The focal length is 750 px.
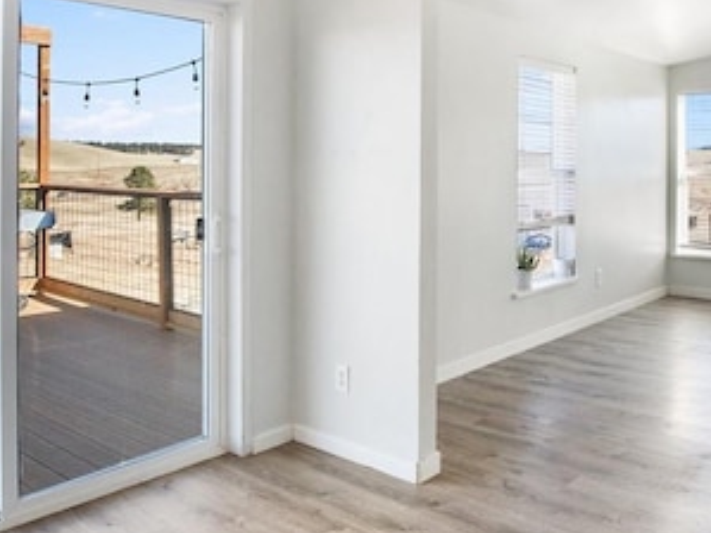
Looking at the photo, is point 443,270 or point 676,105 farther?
point 676,105

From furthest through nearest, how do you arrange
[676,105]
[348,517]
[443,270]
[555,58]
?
[676,105] → [555,58] → [443,270] → [348,517]

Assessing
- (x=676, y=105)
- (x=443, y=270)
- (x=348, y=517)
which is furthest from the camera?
(x=676, y=105)

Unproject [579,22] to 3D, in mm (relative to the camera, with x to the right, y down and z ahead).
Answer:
(1633, -1776, 5260)

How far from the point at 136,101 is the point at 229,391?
4.44 feet

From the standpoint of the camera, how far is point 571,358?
513cm

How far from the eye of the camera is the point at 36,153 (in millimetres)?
2959

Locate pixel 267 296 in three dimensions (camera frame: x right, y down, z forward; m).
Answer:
(-0.40, 0.14, 3.59)

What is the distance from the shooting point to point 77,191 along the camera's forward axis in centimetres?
310

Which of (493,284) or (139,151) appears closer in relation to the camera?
(139,151)

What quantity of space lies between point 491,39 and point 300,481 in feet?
10.2

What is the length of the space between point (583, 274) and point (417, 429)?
3.31 m

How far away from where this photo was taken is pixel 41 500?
2.99 metres

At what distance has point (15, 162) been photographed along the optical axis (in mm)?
2860

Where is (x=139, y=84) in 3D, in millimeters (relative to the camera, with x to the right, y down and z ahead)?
(-899, -771, 3246)

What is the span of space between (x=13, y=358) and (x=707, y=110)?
6.69 metres

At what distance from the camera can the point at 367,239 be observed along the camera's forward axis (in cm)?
332

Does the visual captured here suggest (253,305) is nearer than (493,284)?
Yes

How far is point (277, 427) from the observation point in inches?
144

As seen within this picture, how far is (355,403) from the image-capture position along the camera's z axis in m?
3.43

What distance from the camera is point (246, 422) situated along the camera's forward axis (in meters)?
3.53

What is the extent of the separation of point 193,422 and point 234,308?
0.56 m

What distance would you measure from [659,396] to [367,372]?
1947mm
